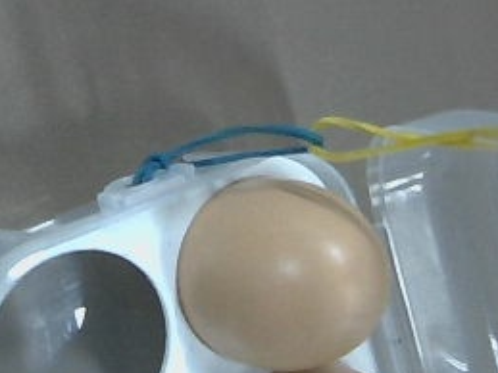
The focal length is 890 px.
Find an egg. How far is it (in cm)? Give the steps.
Position in the image: (285, 266)
Endpoints: (177, 274), (387, 274)
Size in pixels = 387 − 177 = 210 px
Real size ≈ 4.5 cm
Distance = focal length × real size / size in pixels = 890 × 4.5 / 210 = 19.1 cm
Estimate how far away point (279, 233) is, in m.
0.189
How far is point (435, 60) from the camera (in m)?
0.280
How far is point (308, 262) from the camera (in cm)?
18.5
